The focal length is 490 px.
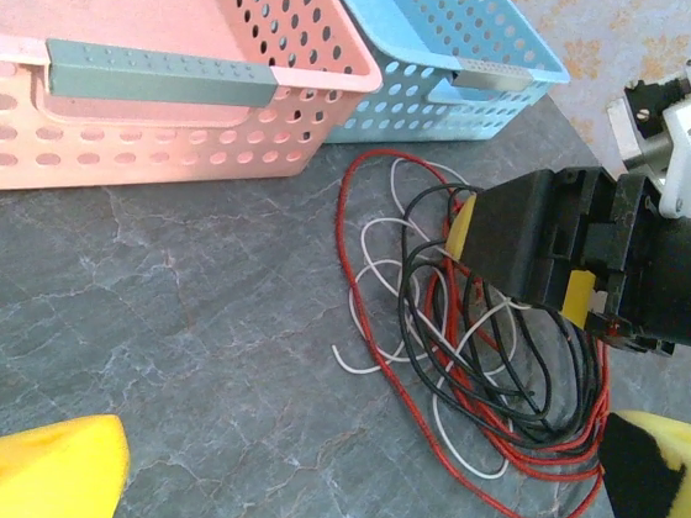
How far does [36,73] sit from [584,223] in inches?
8.19

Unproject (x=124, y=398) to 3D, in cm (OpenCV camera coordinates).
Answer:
(-8.5, 5.4, 18.6)

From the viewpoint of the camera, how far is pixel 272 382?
217 millimetres

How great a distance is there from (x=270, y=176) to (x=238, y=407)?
5.22 inches

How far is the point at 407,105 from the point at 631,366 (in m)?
0.249

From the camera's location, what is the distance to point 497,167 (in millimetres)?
412

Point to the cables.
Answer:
[459,368]

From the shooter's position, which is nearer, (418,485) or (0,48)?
(0,48)

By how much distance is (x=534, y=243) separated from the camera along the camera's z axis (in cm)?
20.9

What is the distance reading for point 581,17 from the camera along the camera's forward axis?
22.79 inches

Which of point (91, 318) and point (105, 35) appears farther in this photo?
point (105, 35)

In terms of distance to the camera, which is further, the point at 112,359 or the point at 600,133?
the point at 600,133

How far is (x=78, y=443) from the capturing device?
3.22 inches

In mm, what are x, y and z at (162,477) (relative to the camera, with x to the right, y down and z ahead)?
(-67, 80, 178)

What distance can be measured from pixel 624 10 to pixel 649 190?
0.467m

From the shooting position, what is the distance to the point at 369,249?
0.289 metres

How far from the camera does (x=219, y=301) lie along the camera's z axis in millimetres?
226

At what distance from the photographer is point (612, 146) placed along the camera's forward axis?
57.4 cm
